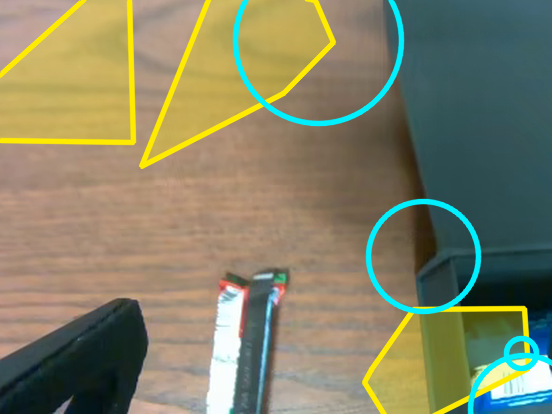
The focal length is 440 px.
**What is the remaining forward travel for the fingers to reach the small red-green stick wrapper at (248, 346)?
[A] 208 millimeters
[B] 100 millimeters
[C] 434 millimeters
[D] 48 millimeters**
B

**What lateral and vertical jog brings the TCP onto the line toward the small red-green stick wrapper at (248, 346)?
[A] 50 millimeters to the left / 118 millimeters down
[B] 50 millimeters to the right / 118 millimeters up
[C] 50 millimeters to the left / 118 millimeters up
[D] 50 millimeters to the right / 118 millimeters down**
A

